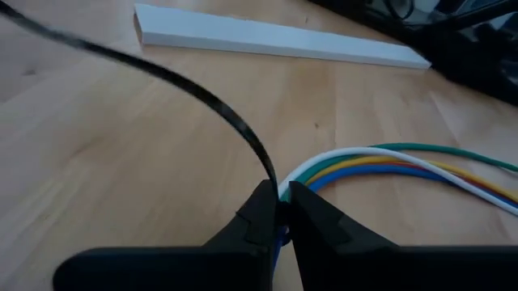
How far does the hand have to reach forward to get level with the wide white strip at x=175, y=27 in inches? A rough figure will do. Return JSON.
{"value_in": 5}

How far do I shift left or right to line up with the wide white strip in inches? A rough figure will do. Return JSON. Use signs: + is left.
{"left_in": 3}

